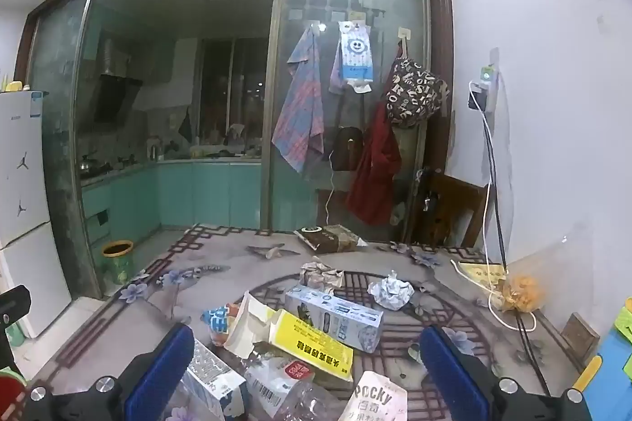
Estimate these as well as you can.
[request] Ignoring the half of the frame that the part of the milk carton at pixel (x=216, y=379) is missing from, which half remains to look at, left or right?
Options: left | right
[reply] left
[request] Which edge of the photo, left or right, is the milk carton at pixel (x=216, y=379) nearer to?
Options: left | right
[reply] left
